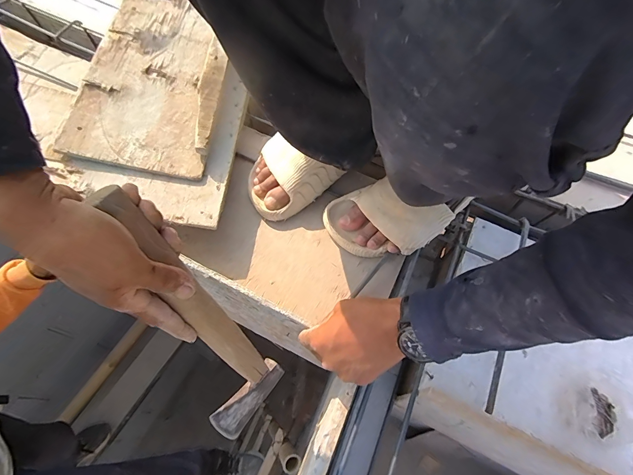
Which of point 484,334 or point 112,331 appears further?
point 112,331

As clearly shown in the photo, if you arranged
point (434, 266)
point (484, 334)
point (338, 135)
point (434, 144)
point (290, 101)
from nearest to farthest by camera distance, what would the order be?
1. point (434, 144)
2. point (484, 334)
3. point (290, 101)
4. point (338, 135)
5. point (434, 266)

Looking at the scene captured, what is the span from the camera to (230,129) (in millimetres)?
560

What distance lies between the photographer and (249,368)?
401mm

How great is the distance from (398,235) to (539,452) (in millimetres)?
292

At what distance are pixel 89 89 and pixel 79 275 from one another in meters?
0.417

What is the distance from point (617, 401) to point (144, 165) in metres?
0.709

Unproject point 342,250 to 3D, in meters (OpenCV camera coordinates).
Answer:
(0.041, 0.021, 0.533)

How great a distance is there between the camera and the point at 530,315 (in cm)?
25.8

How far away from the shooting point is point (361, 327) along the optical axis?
13.40 inches

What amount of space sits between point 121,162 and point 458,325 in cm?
48.0

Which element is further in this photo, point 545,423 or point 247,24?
point 545,423

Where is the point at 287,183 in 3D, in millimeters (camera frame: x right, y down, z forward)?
(-45, -85, 527)

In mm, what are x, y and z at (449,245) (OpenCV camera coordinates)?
(244, 14, 620)

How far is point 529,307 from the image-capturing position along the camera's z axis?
257 mm

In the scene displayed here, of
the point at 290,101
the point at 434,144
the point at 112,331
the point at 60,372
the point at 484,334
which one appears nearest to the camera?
the point at 434,144

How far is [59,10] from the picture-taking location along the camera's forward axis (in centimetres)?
81.9

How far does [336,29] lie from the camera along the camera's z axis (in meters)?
0.210

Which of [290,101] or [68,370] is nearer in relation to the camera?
[290,101]

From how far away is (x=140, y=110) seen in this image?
0.518 metres

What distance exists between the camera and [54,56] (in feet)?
2.302

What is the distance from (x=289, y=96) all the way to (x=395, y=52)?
274mm

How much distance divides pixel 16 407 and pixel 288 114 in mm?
1888
